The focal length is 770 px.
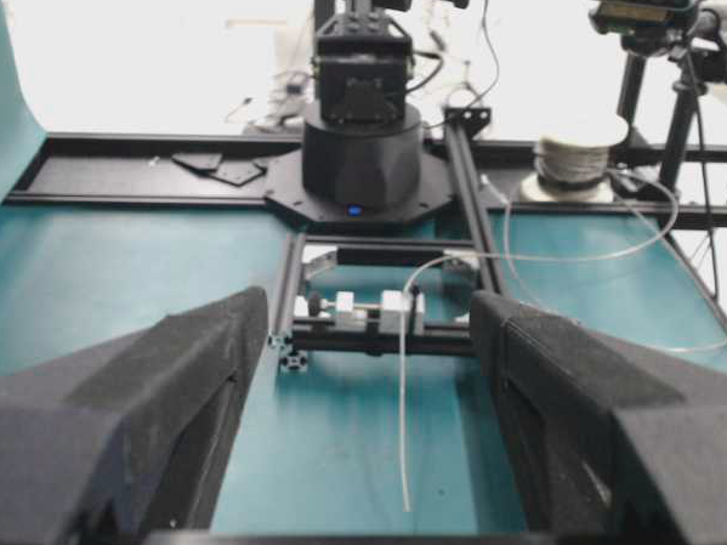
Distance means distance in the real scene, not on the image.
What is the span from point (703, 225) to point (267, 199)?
1.492 ft

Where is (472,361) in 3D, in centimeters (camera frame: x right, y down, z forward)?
(8.5, 6.9, 60.4)

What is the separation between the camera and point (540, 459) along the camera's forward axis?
0.435ft

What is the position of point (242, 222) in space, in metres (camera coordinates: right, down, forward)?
(-0.124, -0.051, 0.784)

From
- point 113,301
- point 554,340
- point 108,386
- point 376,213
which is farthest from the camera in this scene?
point 376,213

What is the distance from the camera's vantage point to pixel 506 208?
0.811m

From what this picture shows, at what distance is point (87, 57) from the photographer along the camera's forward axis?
1.245m

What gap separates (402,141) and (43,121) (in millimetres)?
524

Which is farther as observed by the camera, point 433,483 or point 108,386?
point 433,483

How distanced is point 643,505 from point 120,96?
3.643 ft

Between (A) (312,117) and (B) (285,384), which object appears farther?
(A) (312,117)

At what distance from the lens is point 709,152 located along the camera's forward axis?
0.948 meters

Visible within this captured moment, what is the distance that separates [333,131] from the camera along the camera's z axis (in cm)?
74.5

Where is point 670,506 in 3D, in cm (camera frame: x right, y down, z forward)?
(3.5, 2.7, 8.9)

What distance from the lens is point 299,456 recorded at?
1.675ft

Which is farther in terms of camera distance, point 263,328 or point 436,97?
point 436,97

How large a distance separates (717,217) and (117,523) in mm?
832

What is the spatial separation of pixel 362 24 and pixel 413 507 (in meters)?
0.464

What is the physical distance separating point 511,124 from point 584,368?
94.9 centimetres

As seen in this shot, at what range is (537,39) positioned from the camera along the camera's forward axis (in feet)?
4.531

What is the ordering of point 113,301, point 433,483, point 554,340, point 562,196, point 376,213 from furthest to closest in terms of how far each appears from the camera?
1. point 562,196
2. point 376,213
3. point 113,301
4. point 433,483
5. point 554,340

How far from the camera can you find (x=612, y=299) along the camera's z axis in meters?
0.686

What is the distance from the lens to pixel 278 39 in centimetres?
135.9
